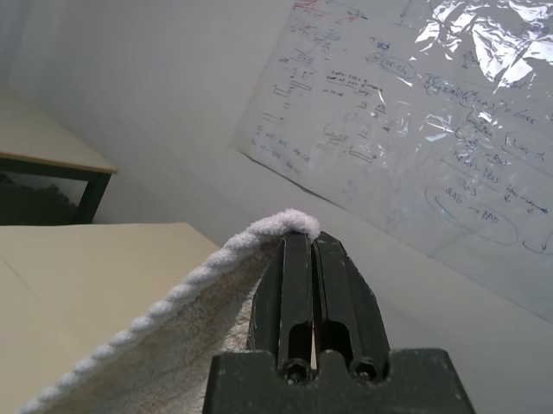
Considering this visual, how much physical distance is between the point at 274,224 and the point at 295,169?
1.12 metres

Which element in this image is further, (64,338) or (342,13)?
(342,13)

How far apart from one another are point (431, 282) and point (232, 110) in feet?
3.09

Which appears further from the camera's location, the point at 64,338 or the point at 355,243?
the point at 355,243

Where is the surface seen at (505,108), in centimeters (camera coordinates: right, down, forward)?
(66.3, -28.3, 95.1)

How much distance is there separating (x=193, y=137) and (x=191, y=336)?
1.36m

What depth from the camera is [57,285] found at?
1.892ft

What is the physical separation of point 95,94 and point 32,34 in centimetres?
54.9

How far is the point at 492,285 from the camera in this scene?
972 millimetres

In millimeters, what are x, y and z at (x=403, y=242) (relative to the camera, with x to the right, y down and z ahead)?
(417, 113, 1079)

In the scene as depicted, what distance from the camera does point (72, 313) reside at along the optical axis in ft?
1.75

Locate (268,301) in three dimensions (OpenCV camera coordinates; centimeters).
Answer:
(-0.1, 2.4, 8.7)

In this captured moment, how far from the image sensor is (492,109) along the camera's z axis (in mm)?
966

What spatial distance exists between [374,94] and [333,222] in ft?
1.48

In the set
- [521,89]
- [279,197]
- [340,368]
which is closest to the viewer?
[340,368]

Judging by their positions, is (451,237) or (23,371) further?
(451,237)

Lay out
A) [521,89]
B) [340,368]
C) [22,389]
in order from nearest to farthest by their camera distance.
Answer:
[340,368], [22,389], [521,89]

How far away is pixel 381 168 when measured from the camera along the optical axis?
1.10 meters

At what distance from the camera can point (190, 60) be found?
1.40 metres

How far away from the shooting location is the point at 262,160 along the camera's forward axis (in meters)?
1.29

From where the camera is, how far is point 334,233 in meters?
1.18

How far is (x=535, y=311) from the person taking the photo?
0.93 metres

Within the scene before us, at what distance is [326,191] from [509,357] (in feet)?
2.38
